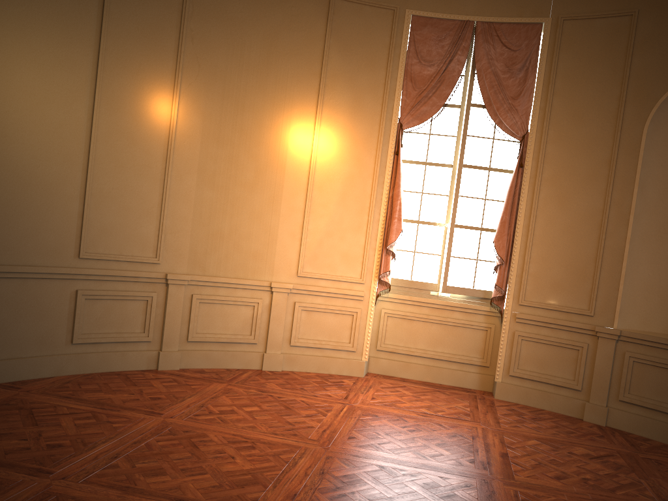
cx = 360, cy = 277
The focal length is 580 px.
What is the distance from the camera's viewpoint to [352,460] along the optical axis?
12.0ft

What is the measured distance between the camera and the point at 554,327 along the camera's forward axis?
18.2ft

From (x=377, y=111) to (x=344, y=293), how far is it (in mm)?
1878

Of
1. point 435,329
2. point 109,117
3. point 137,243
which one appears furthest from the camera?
point 435,329

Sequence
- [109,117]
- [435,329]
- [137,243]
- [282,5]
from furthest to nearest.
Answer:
1. [435,329]
2. [282,5]
3. [137,243]
4. [109,117]

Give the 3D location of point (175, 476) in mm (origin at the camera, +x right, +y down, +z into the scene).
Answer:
(-995, 1072, 3112)

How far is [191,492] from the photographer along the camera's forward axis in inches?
116

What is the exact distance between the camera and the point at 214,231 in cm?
547

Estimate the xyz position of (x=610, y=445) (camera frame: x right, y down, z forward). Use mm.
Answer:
(2023, 1362, 4689)

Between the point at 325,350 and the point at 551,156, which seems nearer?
the point at 551,156

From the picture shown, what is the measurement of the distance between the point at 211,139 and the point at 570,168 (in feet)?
11.2

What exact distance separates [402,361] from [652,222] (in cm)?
280

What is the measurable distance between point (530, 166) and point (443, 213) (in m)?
0.99

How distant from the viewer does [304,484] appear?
10.6 feet

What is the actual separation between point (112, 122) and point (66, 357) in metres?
1.97

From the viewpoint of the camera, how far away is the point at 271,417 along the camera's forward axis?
431cm

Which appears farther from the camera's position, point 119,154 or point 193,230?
point 193,230

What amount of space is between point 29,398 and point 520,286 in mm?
4319

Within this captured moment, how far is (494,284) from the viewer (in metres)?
6.03

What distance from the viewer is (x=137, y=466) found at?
3174 millimetres

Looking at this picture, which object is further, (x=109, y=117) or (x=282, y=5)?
(x=282, y=5)

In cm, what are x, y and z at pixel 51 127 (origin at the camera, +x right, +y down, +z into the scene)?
(-236, -114, 442)

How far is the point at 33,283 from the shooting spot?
447 centimetres
